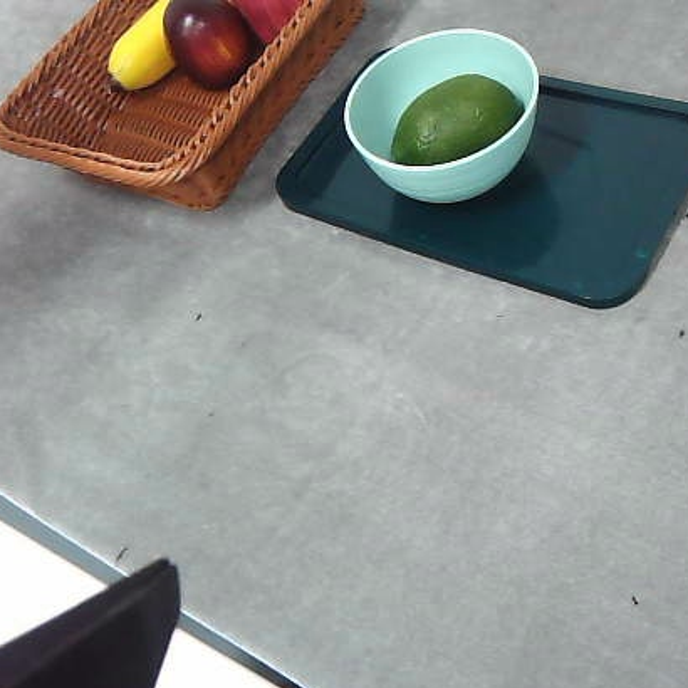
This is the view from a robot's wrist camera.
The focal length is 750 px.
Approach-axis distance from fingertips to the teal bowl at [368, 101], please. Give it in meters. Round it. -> 0.42 meters
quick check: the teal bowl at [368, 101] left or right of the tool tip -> Left
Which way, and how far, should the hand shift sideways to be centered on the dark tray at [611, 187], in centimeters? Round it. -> Right 10 centimeters
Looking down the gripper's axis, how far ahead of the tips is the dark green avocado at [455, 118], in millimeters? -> 389 millimeters
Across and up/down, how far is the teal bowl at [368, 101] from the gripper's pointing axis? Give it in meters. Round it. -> Left 0.06 meters and up 0.07 meters
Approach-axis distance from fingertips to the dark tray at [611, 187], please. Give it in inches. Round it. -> 15 inches
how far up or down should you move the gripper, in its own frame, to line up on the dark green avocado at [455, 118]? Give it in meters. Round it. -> Up 0.07 meters
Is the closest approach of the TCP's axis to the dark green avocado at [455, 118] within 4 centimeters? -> No
